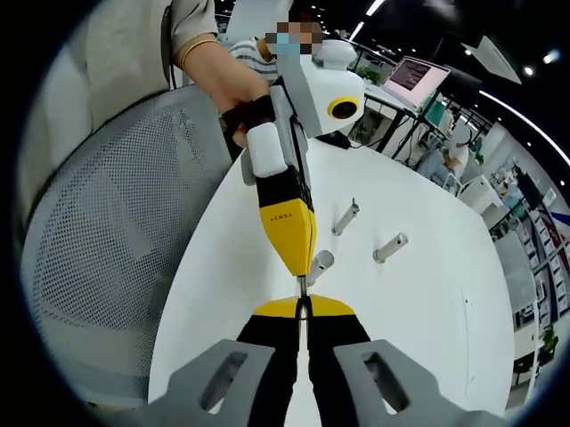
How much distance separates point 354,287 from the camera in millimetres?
245

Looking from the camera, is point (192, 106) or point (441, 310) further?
point (441, 310)

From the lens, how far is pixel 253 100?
0.12 m

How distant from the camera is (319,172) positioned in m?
0.39

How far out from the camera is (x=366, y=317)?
0.22 metres

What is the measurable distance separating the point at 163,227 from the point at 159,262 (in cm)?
4.9

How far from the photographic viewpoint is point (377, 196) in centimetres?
40.0

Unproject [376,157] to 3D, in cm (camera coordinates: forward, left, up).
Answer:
(53.4, -24.5, 17.9)

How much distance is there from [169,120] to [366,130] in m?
2.75

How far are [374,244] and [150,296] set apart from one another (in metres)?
0.36

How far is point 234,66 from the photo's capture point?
0.410 feet

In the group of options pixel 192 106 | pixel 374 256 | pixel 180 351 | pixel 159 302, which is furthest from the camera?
pixel 374 256

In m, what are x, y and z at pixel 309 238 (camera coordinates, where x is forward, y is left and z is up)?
(0.109, -0.007, -0.014)

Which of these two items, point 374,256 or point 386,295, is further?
point 374,256

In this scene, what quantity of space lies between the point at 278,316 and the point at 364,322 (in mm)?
193

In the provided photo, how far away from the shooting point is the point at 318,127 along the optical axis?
6.37 inches

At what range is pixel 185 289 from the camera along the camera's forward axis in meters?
0.18
